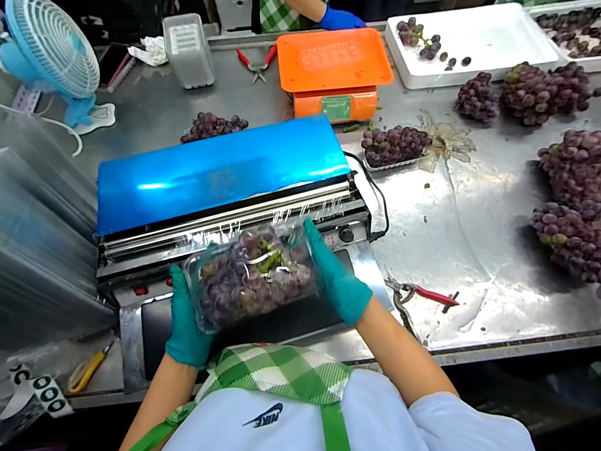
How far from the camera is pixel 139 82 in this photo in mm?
986

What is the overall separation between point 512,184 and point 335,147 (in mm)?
542

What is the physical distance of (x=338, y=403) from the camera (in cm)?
23.2

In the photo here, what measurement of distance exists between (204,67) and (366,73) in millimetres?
498

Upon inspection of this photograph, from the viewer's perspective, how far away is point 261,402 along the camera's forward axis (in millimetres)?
256

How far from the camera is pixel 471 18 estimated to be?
1.050 m

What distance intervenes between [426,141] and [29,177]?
0.844 m

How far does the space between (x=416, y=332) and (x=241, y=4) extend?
1686mm

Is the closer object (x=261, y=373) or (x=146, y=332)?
(x=261, y=373)

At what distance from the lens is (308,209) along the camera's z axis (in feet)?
1.699

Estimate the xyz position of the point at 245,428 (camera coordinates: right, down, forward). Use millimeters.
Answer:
(-47, 173, 235)

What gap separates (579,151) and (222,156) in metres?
0.838

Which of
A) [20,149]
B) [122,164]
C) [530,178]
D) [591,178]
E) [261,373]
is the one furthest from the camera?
[530,178]

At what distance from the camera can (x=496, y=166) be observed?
0.783 meters

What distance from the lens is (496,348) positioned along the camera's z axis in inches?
22.47

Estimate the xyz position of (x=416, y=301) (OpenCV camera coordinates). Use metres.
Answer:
(0.264, 0.173, 0.626)

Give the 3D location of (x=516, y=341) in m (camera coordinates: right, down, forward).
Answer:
(0.465, 0.251, 0.592)

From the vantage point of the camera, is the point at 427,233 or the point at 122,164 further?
the point at 427,233

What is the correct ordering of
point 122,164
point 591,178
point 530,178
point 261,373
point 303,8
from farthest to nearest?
point 303,8 > point 530,178 > point 591,178 > point 122,164 > point 261,373

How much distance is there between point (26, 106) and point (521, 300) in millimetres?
1484

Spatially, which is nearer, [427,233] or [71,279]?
[71,279]

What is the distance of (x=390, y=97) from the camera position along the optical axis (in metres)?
0.890

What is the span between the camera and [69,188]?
54.1 cm
